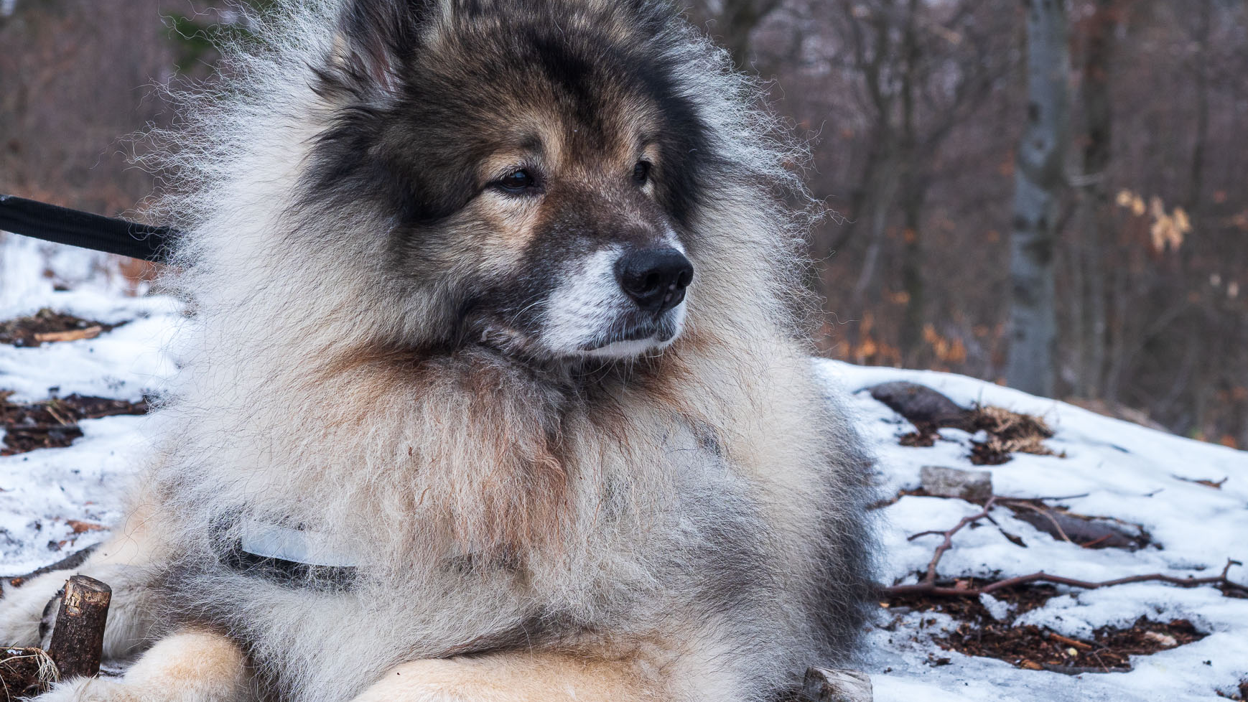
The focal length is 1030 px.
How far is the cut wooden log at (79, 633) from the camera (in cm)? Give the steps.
Opposite edges: (84, 575), (68, 679)
Actual size ≈ 21.2 cm
Size in pixels = √((84 - 68)² + (679 - 575)²) = 105 px
Distance = focal length × actual size / size in pixels = 1030 × 21.2 / 105 = 208.0 cm
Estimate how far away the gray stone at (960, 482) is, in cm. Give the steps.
Opposite edges: (920, 480), (992, 488)
Actual size ≈ 28.8 cm
Size in pixels = √((992 - 920)² + (488 - 480)²) = 72 px
Distance = focal length × actual size / size in pixels = 1030 × 28.8 / 72 = 412.0 cm
